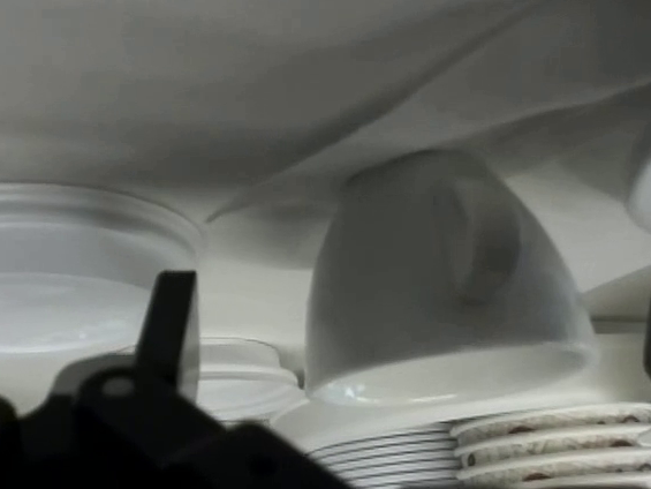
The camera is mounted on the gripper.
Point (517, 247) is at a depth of 17cm.
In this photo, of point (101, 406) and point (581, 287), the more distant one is point (581, 287).
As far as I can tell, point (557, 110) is 17cm from the camera.
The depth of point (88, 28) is 13cm.
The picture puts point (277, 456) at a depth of 9cm.
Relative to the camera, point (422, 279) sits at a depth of 17cm.
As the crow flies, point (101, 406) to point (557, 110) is 11cm.
